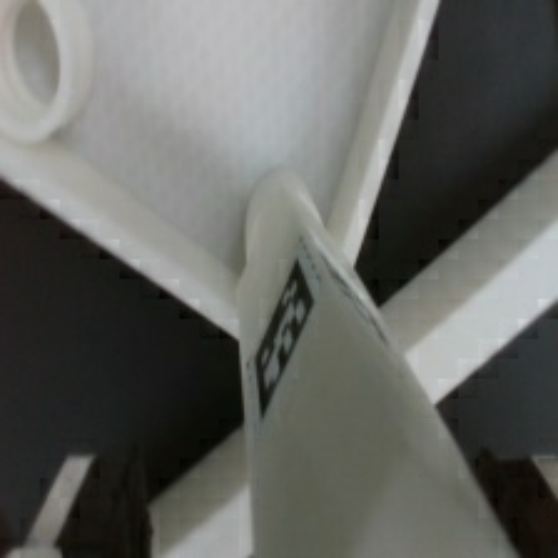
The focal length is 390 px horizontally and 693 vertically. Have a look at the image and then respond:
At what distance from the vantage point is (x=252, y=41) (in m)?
0.167

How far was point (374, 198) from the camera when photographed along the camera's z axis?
17.1cm

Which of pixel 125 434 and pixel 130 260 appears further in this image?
pixel 125 434

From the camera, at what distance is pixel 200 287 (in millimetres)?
168

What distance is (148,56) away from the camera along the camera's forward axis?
0.535 ft

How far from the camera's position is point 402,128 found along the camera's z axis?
18.4 centimetres

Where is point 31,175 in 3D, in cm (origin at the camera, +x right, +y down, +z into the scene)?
(-9.7, -2.1, 15.1)

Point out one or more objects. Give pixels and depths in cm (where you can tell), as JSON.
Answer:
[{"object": "round socket", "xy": [36, 75], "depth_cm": 15.9}, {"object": "upright leg", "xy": [337, 412]}]

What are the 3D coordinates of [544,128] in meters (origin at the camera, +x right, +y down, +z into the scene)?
(0.127, -0.040, 0.192)

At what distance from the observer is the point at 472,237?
0.605 ft

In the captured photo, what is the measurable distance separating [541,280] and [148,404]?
184 millimetres

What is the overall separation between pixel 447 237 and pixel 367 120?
0.055 meters

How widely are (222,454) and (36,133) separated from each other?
0.369 feet

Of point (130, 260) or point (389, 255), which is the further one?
point (389, 255)

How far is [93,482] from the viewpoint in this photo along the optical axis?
7.7 centimetres

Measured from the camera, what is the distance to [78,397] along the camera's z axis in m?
0.189

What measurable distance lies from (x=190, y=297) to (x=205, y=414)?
0.152 feet
